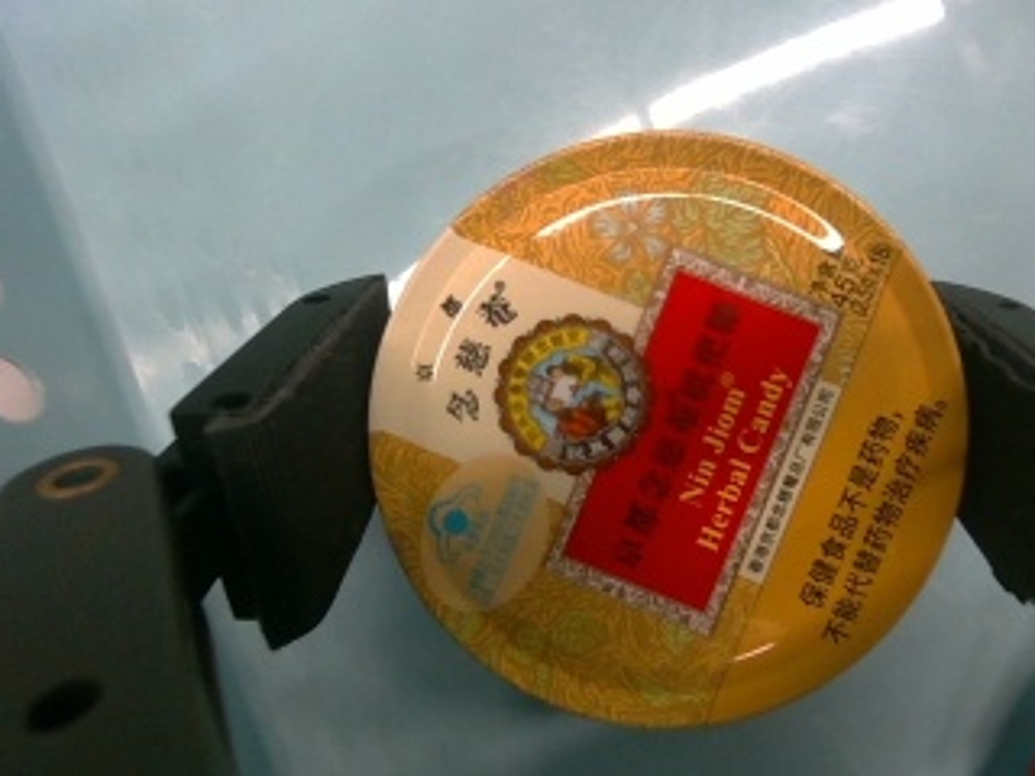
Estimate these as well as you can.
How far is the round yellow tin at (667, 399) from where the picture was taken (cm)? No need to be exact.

7 cm.

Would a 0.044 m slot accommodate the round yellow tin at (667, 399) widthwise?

No.

